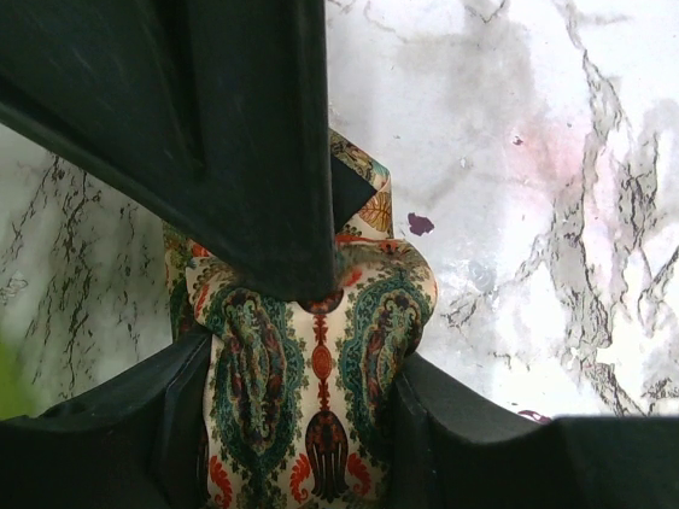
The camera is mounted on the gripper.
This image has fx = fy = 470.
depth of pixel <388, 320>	10.4 centimetres
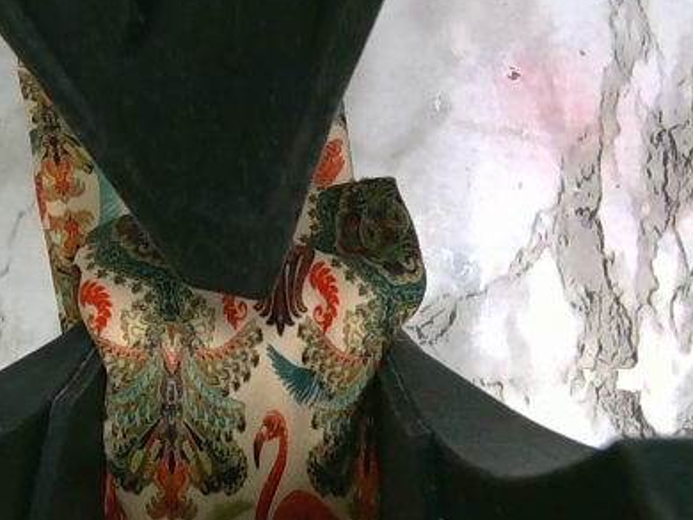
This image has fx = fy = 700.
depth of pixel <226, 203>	8.1 centimetres
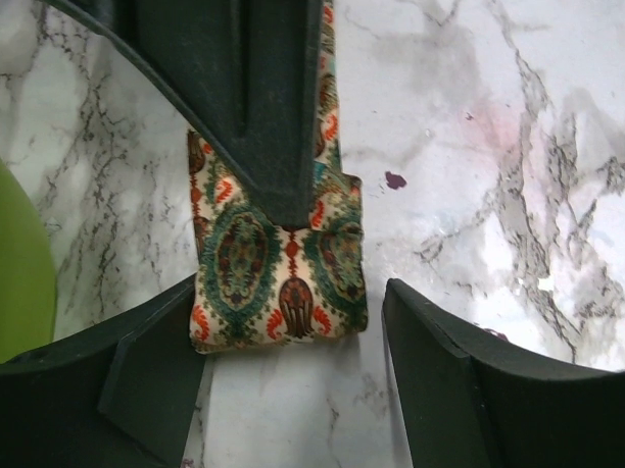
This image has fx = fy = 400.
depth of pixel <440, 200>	17.1 centimetres
